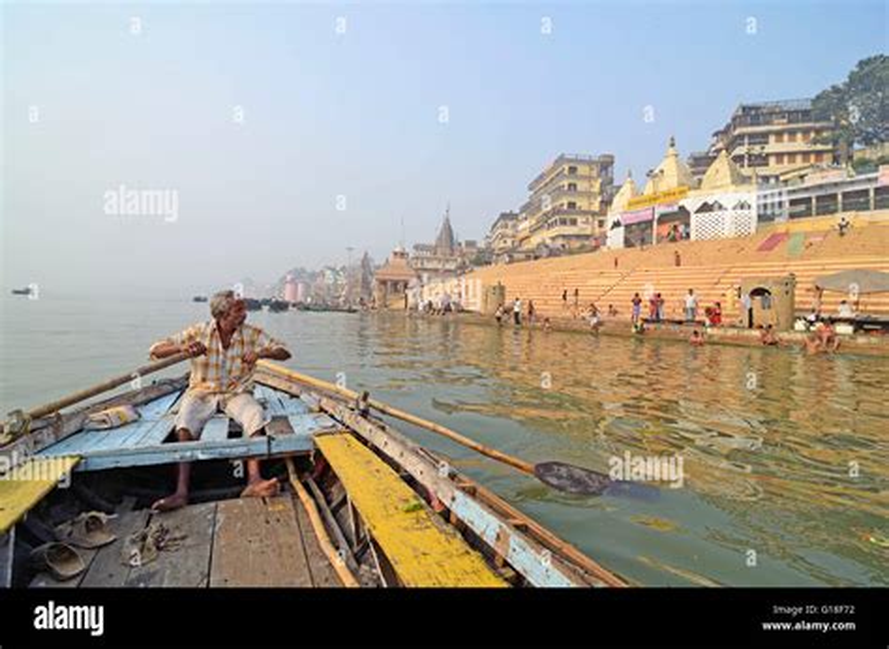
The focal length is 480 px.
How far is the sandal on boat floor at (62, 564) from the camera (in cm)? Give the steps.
Edges: (31, 561), (86, 561)
Actual size ≈ 31.8 cm
Size in the image = 86 − 31 = 55 px
Distance from the camera = focal length × actual size ÷ size in the image = 480 × 31.8 ÷ 55 = 277.5 cm
